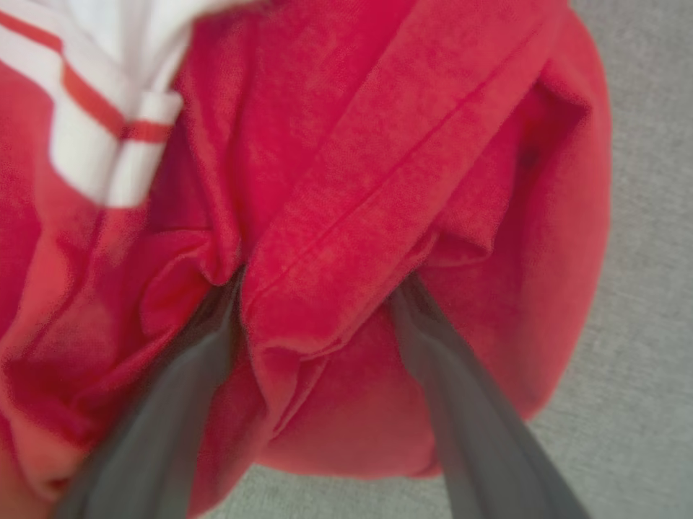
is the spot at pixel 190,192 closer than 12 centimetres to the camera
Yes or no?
yes
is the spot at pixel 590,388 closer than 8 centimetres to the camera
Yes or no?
no
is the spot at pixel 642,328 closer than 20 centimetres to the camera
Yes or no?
yes
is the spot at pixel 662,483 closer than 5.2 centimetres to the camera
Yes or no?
no
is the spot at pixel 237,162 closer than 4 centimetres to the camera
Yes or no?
no
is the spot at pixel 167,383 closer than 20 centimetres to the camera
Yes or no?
yes
